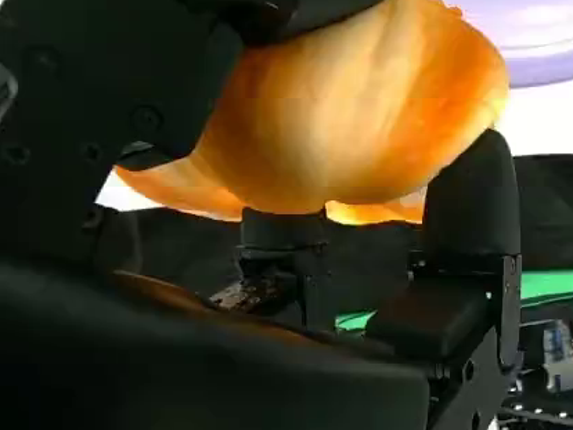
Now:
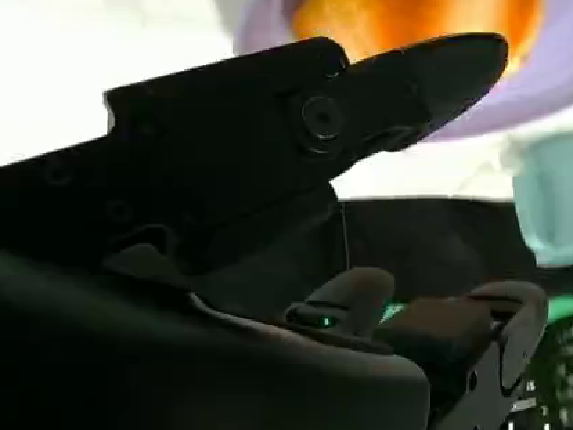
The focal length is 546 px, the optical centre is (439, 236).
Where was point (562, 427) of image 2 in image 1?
out of view
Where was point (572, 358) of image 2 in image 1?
out of view
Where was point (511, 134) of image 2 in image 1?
out of view
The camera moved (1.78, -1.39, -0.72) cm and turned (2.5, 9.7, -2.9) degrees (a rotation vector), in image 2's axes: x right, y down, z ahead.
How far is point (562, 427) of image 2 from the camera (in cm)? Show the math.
Same point in image 1: out of view, so can't triangulate
Depth by eye ≈ 446.8 cm
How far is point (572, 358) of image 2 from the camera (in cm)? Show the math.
Same point in image 1: out of view, so can't triangulate
Depth by eye ≈ 445.7 cm
